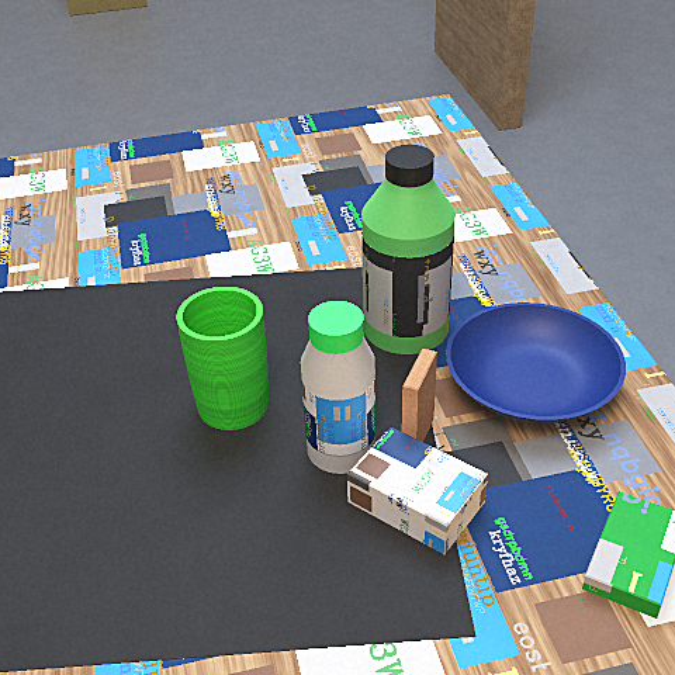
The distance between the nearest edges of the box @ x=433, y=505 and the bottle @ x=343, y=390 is 0.7 centimetres.
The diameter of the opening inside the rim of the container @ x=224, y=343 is 4.4 centimetres.
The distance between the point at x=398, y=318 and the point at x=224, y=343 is 13.4 centimetres.
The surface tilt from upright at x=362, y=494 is 0 deg.
